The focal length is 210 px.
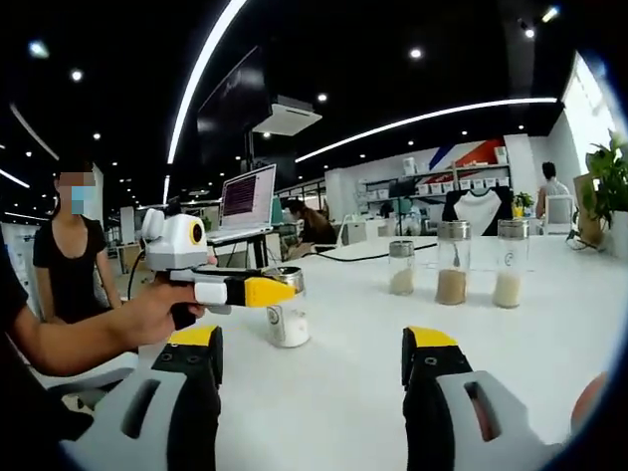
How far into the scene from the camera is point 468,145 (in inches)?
141.20

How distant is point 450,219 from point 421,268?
2.785ft

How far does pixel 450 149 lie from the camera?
3908 millimetres

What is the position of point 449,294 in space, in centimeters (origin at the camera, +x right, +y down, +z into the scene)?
(19.1, 8.3, 24.3)

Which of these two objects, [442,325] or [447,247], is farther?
[447,247]

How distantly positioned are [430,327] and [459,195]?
1.139 metres

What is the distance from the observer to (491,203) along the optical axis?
80.8cm

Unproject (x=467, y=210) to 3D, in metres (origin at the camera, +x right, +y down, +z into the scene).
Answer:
(0.850, -0.139, 0.936)

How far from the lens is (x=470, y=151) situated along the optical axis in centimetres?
356.7

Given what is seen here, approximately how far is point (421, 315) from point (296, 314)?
0.147 meters

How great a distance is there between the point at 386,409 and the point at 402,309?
0.499 feet

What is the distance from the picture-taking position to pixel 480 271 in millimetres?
344

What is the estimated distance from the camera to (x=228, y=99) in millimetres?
691

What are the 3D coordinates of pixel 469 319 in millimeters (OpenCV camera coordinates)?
(185, 99, 185)

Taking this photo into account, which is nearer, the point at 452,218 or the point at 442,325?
the point at 442,325

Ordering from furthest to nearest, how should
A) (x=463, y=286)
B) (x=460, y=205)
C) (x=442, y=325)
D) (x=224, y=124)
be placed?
(x=460, y=205) → (x=224, y=124) → (x=463, y=286) → (x=442, y=325)

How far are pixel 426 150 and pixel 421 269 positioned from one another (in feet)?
16.826

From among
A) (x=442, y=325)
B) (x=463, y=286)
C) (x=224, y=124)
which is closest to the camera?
(x=442, y=325)

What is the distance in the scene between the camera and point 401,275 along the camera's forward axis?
0.297 meters

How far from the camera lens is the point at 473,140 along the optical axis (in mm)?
3470

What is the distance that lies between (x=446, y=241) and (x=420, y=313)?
0.358 feet

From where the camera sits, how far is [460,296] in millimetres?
235
